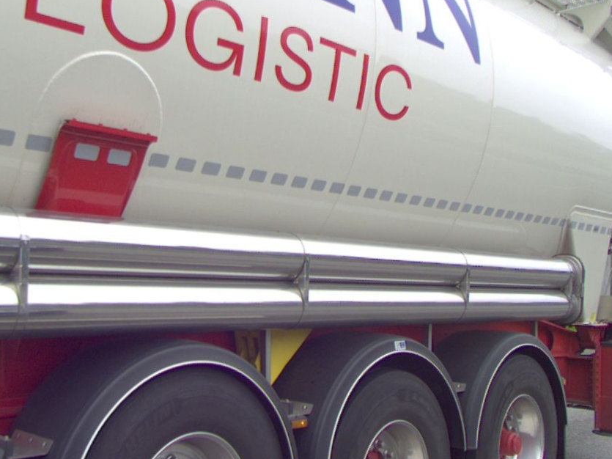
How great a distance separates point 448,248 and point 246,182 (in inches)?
62.9

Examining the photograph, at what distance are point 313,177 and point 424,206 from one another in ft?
3.31

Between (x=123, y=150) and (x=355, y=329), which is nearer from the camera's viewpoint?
(x=123, y=150)

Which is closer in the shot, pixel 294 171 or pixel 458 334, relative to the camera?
pixel 294 171

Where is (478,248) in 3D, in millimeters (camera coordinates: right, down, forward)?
(1028, 121, 4647)

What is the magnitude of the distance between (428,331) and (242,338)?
1.62 meters

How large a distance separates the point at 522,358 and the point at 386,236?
1181 millimetres

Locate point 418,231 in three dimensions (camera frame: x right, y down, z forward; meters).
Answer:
(0.61, 0.01, 4.19)

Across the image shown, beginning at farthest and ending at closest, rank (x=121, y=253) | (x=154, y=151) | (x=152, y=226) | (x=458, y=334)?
(x=458, y=334) → (x=154, y=151) → (x=121, y=253) → (x=152, y=226)

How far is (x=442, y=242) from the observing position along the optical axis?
14.6ft

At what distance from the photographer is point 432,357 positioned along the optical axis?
4.25 m

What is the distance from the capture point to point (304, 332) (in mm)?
3642

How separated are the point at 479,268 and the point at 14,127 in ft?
9.39

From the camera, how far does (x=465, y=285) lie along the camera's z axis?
13.8ft

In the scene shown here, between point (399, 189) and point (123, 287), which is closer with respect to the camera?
point (123, 287)

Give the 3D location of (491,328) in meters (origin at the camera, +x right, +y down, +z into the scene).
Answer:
(1.12, 0.59, 4.69)

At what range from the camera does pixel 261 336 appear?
3.59 meters

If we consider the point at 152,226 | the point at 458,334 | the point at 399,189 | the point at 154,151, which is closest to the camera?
the point at 152,226

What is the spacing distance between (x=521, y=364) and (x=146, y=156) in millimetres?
2844

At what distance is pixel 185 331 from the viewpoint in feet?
9.55

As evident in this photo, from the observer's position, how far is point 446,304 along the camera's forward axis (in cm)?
394

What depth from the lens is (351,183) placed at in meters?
3.43

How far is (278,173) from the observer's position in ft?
10.1
